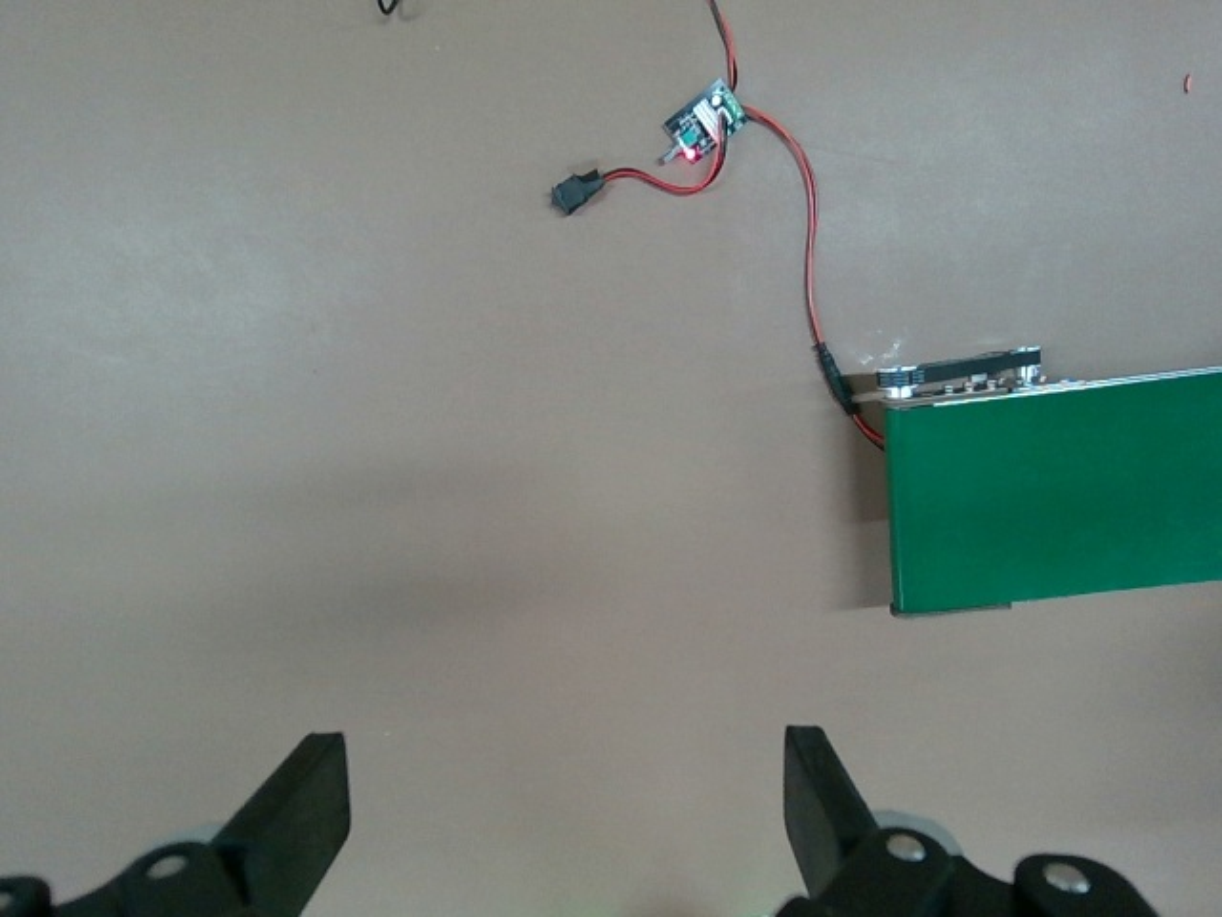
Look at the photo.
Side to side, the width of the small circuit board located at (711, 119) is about 1.3 in.
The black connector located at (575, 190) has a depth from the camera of 20.8 in.
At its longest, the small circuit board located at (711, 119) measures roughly 2.4 in.
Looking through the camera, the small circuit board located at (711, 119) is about 20.4 in away.
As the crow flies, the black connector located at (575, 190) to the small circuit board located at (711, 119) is 4.2 in.
